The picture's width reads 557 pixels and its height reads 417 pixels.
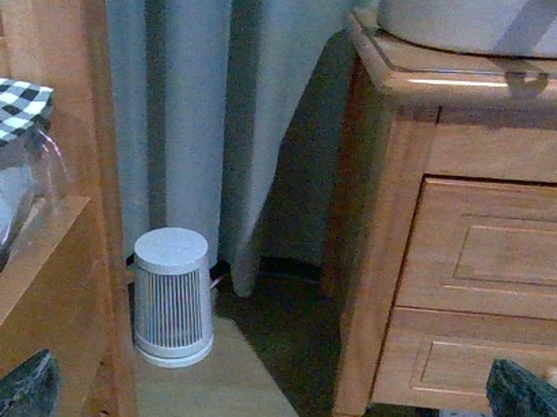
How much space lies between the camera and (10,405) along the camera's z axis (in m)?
0.078

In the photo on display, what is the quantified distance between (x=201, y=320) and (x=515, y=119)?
546 mm

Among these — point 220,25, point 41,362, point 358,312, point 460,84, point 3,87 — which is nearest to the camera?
point 41,362

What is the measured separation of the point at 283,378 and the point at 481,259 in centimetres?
41.4

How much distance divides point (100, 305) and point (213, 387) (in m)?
0.394

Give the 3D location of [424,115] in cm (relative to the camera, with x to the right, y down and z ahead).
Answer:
(12.2, -7.7, 47.9)

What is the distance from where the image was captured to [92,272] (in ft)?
1.434

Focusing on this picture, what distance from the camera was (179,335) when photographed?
827 millimetres

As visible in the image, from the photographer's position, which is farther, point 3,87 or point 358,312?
point 358,312

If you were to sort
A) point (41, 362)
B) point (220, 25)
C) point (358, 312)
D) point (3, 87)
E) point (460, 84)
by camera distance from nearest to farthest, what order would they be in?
point (41, 362), point (3, 87), point (460, 84), point (358, 312), point (220, 25)

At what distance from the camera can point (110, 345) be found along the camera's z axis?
19.87 inches

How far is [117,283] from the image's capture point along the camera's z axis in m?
0.498

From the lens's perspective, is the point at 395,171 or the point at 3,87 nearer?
the point at 3,87

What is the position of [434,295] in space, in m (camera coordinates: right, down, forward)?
(0.157, 0.089, 0.558)

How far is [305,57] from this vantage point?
833mm

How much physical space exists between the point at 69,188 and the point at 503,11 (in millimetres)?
397

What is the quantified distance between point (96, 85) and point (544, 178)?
15.32 inches

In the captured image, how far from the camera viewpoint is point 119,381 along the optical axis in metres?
0.549

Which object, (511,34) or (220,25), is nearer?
(511,34)

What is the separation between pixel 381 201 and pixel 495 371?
418 mm

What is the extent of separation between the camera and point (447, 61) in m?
0.495

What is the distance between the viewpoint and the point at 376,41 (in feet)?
1.867

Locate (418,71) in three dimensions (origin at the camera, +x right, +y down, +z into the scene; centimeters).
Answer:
(11.3, -11.1, 46.7)
